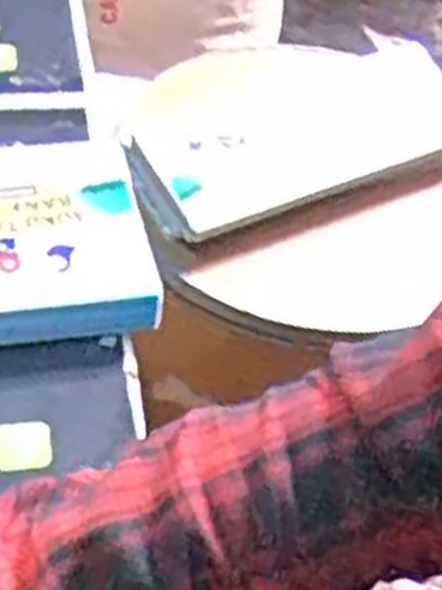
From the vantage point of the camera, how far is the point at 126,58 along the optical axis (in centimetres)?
157.5

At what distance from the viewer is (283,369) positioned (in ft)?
2.979

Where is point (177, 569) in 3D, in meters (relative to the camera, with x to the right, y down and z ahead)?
(-0.015, 0.091, 0.360)

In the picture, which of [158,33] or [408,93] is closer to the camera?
[408,93]

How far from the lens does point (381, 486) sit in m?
0.349

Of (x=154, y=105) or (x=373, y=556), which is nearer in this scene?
(x=373, y=556)

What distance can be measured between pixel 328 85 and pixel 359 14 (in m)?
1.248

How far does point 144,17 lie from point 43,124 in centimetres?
92.9

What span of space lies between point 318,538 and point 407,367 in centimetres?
6.3

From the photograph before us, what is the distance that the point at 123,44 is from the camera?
5.123 feet

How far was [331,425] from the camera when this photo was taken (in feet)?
1.192

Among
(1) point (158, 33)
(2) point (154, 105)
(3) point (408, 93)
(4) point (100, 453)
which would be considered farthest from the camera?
(1) point (158, 33)

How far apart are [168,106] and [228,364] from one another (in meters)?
0.227

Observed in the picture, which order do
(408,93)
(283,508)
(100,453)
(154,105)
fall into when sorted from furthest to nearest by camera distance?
(408,93) > (154,105) > (100,453) > (283,508)

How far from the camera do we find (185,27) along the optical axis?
1540 millimetres

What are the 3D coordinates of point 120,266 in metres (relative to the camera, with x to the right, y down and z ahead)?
(-0.050, -0.014, 0.533)

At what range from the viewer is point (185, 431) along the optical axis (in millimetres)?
382

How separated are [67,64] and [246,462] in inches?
14.88

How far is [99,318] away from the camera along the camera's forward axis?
517 mm

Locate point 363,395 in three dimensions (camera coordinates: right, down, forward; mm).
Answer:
(47, 33, 363)

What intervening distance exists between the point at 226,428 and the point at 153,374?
0.581 m

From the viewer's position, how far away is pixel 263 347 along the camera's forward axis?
892 millimetres

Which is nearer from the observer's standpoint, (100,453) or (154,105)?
(100,453)
